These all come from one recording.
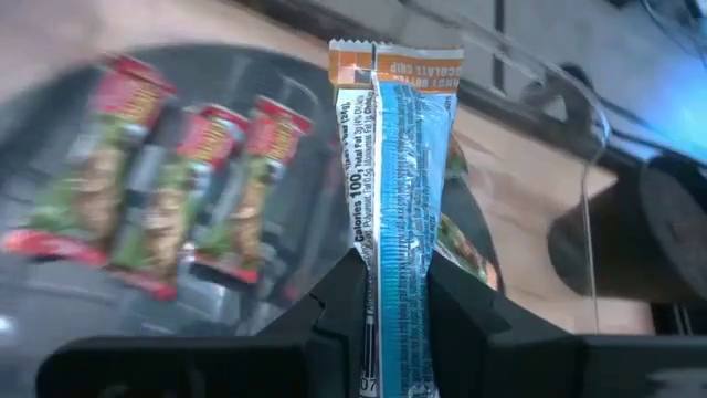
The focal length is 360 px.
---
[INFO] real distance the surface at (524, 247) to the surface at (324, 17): 0.271 m
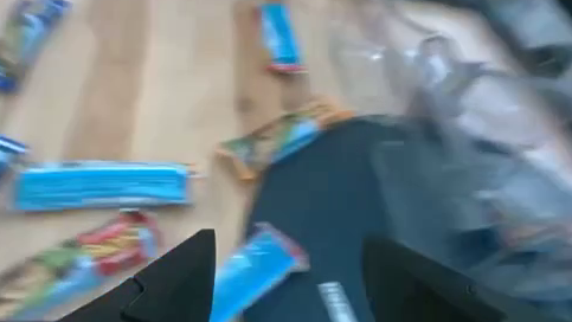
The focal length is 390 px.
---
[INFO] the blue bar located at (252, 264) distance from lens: 0.236 m
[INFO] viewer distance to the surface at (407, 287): 0.082 m
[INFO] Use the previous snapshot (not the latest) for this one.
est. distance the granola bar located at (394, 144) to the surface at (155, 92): 0.198 m
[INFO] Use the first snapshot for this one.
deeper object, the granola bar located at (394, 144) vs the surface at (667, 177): the surface at (667, 177)
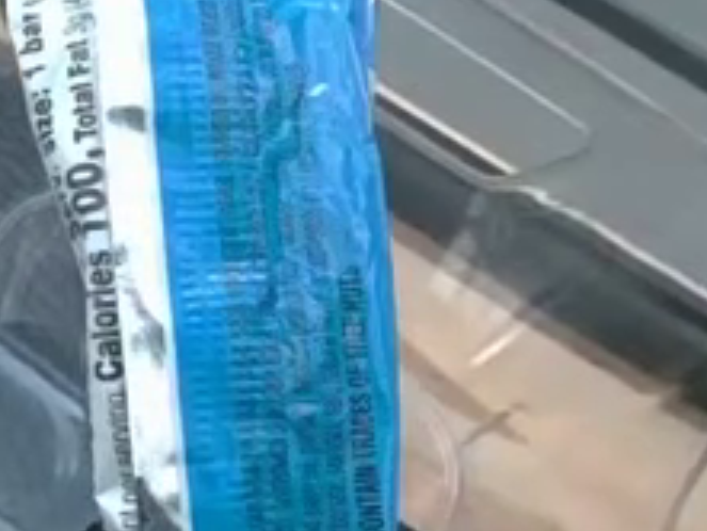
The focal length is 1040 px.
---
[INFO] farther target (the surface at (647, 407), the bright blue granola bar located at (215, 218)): the surface at (647, 407)
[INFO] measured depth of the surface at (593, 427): 0.314 m
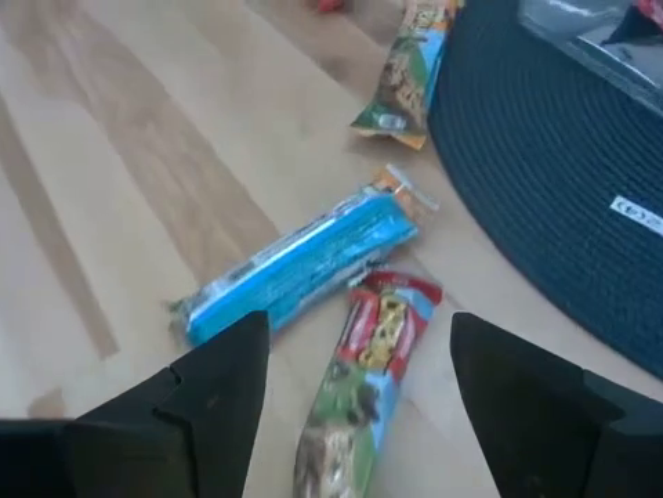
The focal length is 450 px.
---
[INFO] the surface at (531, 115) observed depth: 0.253 m
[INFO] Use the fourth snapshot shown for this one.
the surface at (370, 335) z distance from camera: 0.177 m
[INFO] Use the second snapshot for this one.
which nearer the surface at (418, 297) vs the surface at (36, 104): the surface at (418, 297)
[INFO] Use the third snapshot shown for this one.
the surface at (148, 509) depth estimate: 0.082 m
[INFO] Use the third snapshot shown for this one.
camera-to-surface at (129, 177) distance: 0.086 m
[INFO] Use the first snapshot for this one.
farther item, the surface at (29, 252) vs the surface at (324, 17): the surface at (324, 17)
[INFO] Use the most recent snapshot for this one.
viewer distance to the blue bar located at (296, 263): 0.195 m
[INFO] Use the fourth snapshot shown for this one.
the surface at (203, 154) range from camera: 0.254 m
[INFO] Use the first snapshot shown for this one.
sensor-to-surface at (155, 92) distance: 0.227 m
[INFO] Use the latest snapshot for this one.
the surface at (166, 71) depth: 0.295 m
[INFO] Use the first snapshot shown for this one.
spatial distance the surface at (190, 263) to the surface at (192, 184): 0.047 m
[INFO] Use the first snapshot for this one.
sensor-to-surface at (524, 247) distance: 0.322 m
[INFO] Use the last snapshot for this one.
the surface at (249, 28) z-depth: 0.314 m
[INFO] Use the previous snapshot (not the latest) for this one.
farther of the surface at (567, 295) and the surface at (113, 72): the surface at (567, 295)
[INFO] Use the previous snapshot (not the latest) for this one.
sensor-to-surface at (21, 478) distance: 0.235 m
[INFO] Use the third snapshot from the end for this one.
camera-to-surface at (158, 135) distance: 0.308 m
